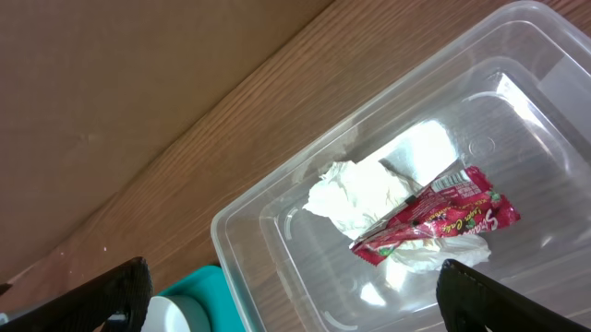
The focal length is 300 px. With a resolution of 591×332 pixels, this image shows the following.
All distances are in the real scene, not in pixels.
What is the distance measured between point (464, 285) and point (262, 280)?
1.120 ft

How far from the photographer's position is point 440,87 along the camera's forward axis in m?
0.28

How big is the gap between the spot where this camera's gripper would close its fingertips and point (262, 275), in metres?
0.32

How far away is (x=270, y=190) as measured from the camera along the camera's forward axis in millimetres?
280

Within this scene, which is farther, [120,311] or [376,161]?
[376,161]

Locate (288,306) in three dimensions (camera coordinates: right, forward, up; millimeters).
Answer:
(-5, 368, -175)

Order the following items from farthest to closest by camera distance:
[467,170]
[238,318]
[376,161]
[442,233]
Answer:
[238,318] → [376,161] → [467,170] → [442,233]

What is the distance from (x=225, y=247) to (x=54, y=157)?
0.28 metres

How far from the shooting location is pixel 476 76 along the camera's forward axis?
277 millimetres

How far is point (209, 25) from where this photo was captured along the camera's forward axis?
12.60 inches

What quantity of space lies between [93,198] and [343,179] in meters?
0.48

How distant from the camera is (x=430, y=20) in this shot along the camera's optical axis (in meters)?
0.31

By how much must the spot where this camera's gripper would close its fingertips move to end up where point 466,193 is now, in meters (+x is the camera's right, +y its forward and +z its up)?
(0.145, 0.154, 0.011)

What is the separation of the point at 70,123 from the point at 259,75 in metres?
0.24

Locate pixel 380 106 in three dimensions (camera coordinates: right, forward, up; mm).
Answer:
(69, 233, 45)

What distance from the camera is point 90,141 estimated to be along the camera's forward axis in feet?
1.31

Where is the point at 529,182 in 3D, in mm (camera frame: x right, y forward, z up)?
(206, 258, -15)

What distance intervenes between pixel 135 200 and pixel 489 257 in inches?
20.83

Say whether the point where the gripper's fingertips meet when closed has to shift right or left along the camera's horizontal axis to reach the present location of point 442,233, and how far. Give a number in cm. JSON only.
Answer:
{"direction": "right", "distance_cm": 12.2}

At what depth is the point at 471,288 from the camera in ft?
0.25

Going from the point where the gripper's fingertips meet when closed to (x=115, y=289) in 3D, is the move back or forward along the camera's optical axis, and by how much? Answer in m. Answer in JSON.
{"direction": "back", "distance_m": 0.018}

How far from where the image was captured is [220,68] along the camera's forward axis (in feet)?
1.27

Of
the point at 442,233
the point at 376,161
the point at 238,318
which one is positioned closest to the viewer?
the point at 442,233

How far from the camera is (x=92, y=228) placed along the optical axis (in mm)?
594

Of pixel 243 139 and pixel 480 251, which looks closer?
pixel 480 251

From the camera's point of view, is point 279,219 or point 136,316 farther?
point 279,219

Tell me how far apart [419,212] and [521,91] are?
0.468 ft
